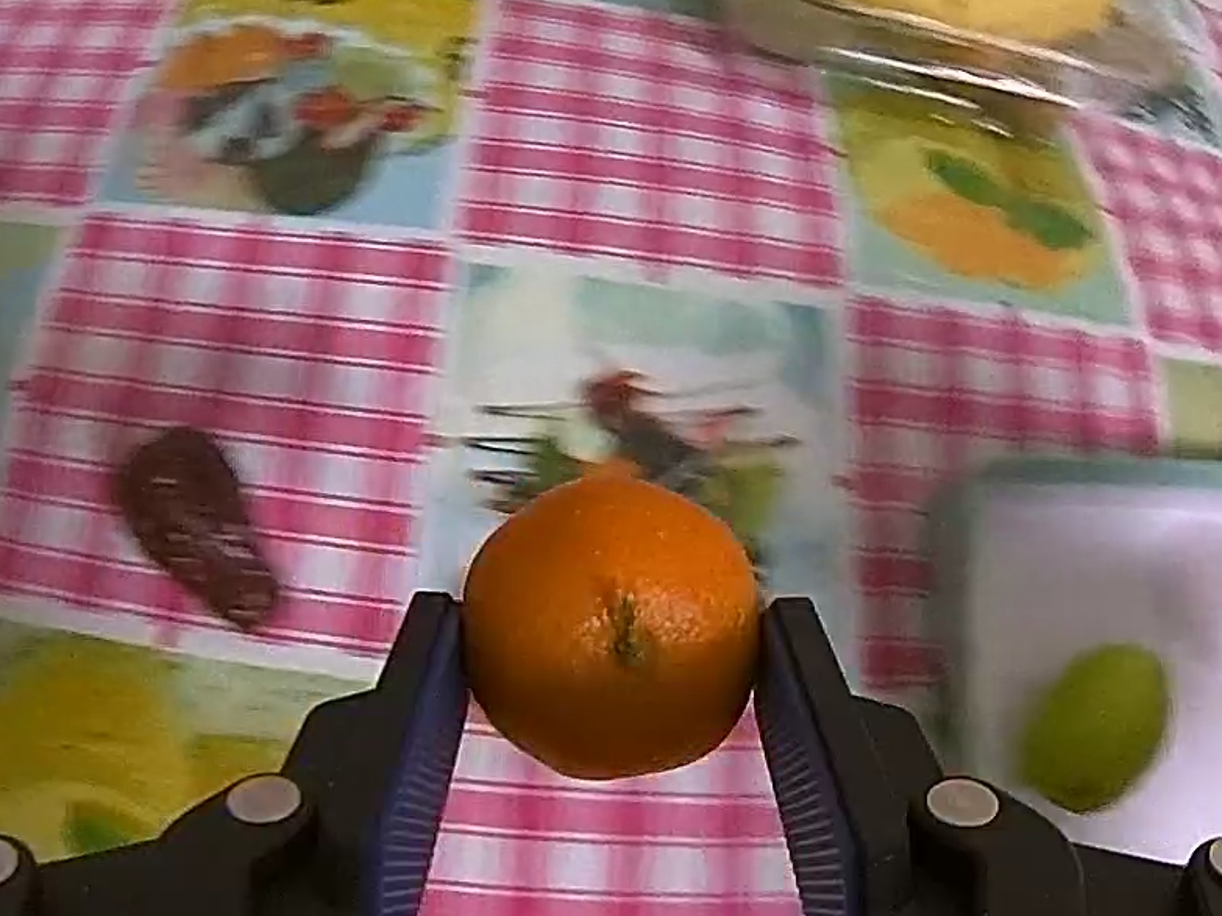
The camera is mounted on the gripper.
Input: For which would a laser rangefinder at the camera measure a longer light flight time: the green fruit at (1091, 737) or the small orange at (604, 603)?
Output: the green fruit
Input: If an outpainting tool extended the scene outward past the green fruit at (1091, 737), away from the small orange at (604, 603), which border would grow, right or left?
Output: right
Input: Comparing closeness to the camera, which of these claims is a mistake: the small orange at (604, 603) is nearer or the green fruit at (1091, 737) is nearer?
Output: the green fruit is nearer
Input: For the small orange at (604, 603) to have a larger x coordinate than the green fruit at (1091, 737), which way must the x-axis increase across the image: left or right?
Output: left
